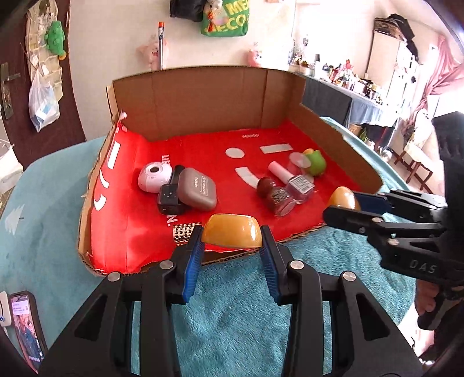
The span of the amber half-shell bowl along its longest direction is 3 cm.
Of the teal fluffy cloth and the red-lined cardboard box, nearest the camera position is the teal fluffy cloth.
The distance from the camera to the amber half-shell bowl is 9 cm.
